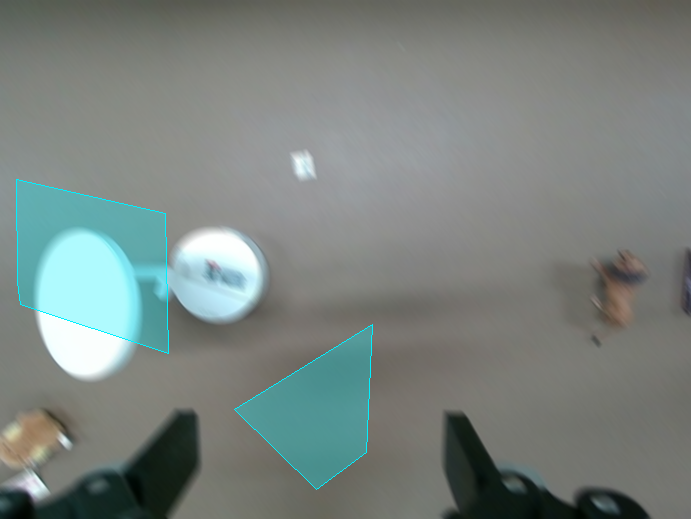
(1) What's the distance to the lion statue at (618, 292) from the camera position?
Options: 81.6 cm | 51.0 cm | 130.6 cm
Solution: 51.0 cm
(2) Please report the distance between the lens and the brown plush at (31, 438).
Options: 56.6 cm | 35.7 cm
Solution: 56.6 cm
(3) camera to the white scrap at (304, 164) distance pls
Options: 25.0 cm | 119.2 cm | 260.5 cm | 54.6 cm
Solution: 54.6 cm
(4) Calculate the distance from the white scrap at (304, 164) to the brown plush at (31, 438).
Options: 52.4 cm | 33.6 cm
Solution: 52.4 cm
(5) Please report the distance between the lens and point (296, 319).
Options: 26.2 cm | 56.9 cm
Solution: 56.9 cm
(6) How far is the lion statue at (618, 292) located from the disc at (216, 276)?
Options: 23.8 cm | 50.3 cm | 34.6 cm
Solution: 50.3 cm
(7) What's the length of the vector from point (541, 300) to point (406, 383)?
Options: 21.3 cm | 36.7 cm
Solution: 21.3 cm
